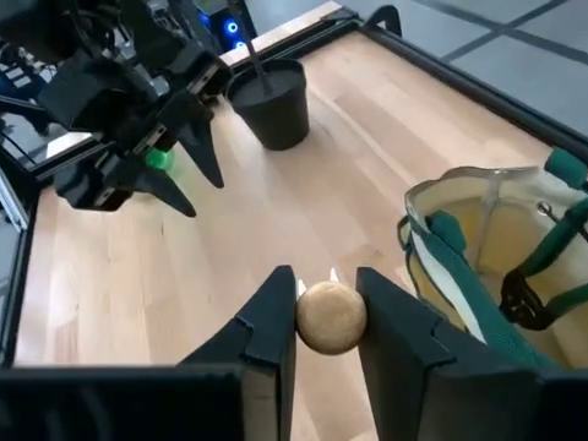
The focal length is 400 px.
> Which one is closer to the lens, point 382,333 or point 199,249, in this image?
point 382,333
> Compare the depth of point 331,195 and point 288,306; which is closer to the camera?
point 288,306
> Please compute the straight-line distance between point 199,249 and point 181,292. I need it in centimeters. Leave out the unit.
6.4
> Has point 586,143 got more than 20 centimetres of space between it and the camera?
Yes.
